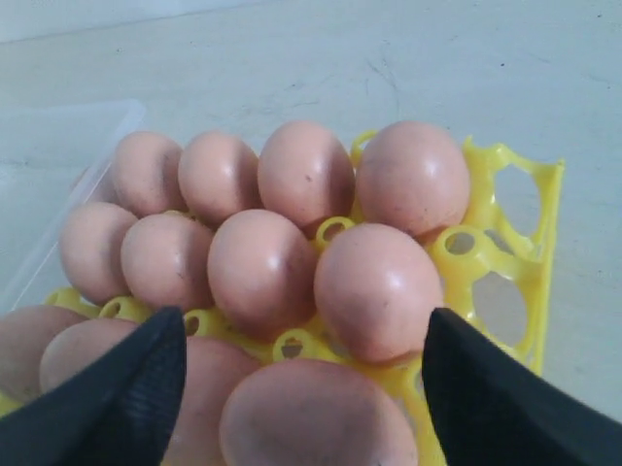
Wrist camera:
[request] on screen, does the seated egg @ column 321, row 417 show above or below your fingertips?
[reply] below
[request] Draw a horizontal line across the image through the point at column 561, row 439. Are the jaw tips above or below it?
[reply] above
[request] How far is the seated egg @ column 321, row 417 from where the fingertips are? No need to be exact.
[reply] 22 mm
